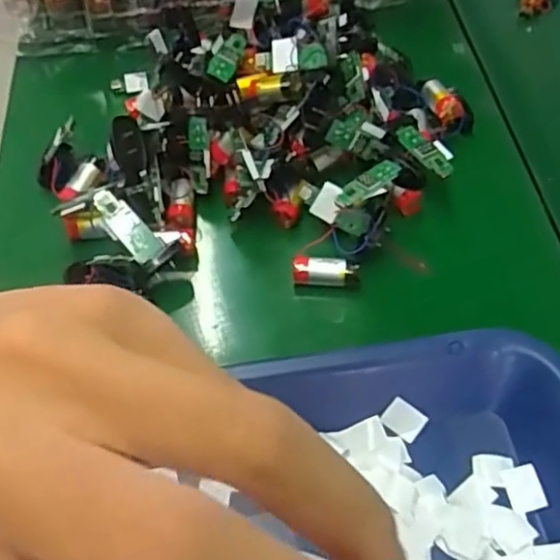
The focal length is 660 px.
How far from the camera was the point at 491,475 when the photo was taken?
30.4cm

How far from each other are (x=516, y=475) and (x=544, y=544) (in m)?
0.032

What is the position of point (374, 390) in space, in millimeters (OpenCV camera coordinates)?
(46, 53, 317)

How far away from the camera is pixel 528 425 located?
307 millimetres

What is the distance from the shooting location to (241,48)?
421 mm

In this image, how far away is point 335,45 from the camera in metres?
0.390

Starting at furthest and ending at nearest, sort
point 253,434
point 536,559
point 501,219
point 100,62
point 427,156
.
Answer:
1. point 100,62
2. point 501,219
3. point 427,156
4. point 536,559
5. point 253,434

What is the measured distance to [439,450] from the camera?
1.027ft

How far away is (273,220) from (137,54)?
0.672 ft

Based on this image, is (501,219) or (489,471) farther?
(501,219)

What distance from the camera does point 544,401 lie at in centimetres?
30.4

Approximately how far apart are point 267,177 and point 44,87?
234 mm

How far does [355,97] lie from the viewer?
0.428 metres

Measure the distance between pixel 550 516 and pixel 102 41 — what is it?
435mm

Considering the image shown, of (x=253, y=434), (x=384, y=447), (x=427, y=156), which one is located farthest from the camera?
(x=427, y=156)

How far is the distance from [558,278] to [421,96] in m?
0.158

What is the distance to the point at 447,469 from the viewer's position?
307mm

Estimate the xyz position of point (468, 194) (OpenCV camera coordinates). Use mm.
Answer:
(129, -58, 455)

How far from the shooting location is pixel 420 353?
31.5cm

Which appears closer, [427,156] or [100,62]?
[427,156]

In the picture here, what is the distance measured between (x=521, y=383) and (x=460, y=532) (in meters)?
0.075

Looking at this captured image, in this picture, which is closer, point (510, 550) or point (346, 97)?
point (510, 550)

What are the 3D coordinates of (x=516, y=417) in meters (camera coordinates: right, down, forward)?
(0.113, 0.065, 0.311)
